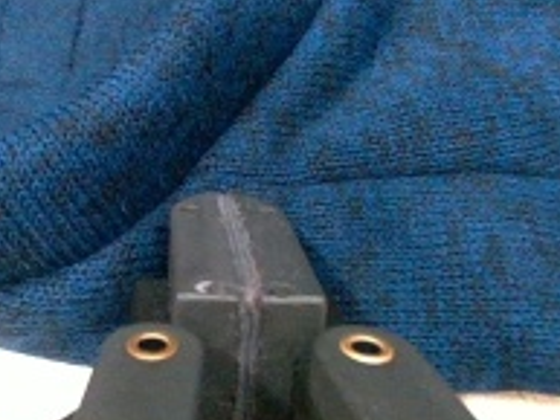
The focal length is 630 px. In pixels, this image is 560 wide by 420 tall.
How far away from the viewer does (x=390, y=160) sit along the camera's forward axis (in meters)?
0.101

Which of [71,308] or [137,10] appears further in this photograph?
[137,10]

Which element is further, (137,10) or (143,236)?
(137,10)

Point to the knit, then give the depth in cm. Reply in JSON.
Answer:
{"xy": [486, 94], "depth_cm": 10.5}

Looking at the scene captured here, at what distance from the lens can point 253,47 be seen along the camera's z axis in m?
0.099

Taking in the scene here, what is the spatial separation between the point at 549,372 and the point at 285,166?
1.79 inches

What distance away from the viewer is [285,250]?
0.274 ft

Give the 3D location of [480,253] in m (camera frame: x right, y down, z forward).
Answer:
(0.028, 0.006, 0.096)

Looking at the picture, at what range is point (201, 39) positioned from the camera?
3.64 inches

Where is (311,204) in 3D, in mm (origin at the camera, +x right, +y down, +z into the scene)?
(4, -1, 98)

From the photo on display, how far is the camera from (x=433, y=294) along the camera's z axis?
0.309 feet

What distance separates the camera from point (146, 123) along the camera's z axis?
0.090 metres

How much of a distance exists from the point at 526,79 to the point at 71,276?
0.253 feet

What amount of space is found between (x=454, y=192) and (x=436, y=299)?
0.017 meters

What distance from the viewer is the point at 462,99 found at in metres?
0.105

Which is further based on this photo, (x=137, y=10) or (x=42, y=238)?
(x=137, y=10)

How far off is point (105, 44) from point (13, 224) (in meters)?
0.042

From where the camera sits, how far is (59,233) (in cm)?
8.9
